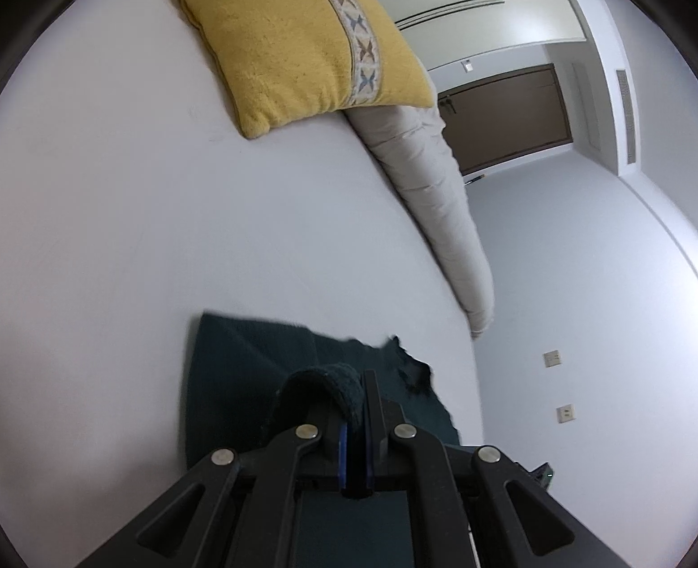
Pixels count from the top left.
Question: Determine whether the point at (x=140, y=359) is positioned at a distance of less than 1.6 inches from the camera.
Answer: No

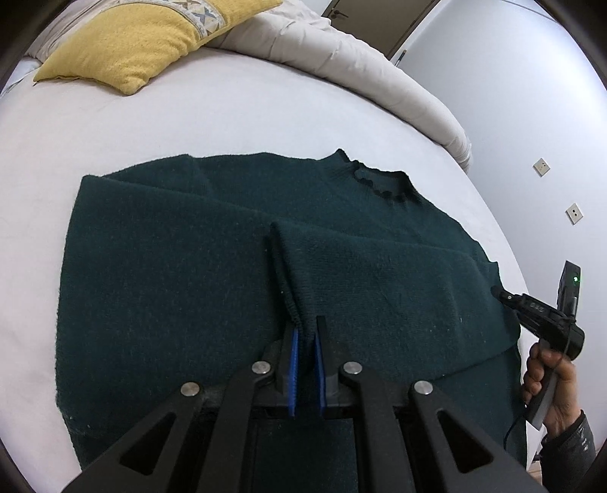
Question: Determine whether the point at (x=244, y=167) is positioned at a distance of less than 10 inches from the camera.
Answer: Yes

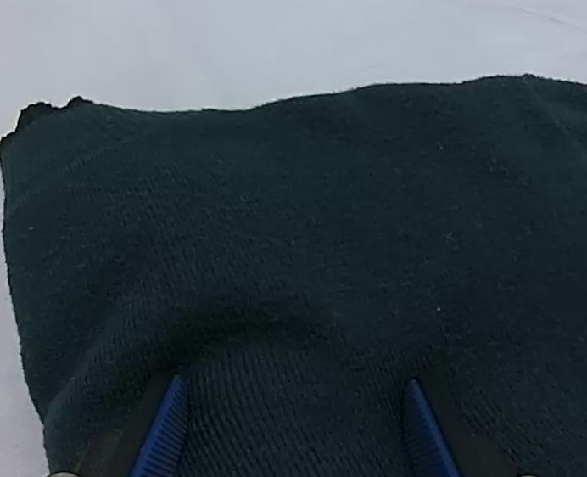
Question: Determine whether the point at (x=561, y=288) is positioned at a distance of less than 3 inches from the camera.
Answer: No

